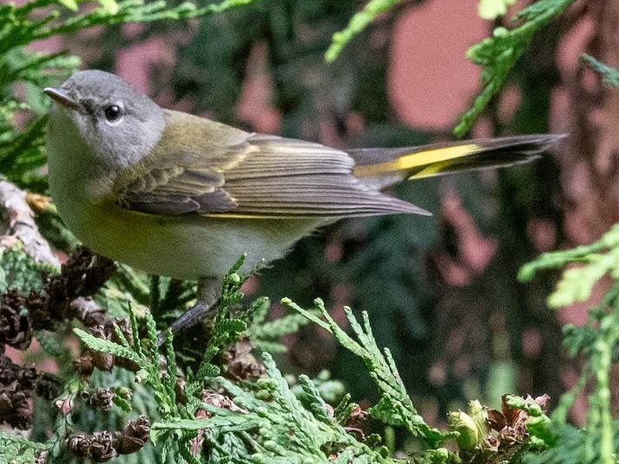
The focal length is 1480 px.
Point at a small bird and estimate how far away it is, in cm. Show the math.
Pixel: (218, 182)
Endpoints: (52, 178), (550, 145)
Size in pixels = sqrt((550 - 52)^2 + (178 - 145)^2) = 499 px
Physical size: about 11.8 cm
Depth = focal length * physical size / size in pixels = 1480 * 11.8 / 499 = 35.0 cm
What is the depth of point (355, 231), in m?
0.462
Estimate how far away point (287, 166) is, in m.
0.363
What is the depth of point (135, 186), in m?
0.344
